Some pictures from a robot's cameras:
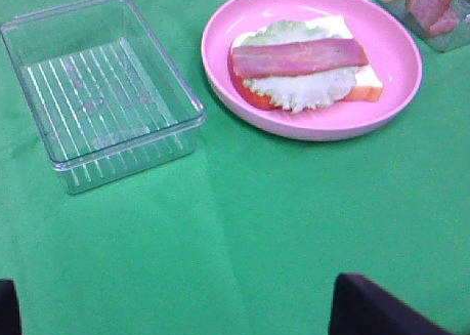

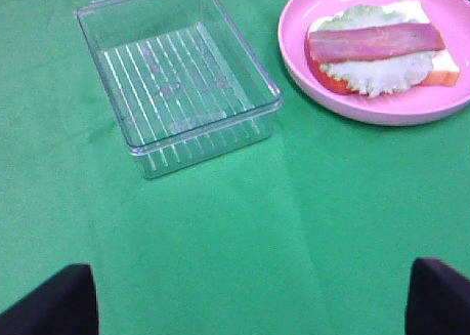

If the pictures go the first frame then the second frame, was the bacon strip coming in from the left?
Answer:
yes
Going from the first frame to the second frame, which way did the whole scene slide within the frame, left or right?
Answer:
right
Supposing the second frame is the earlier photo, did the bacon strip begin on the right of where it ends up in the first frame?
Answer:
yes
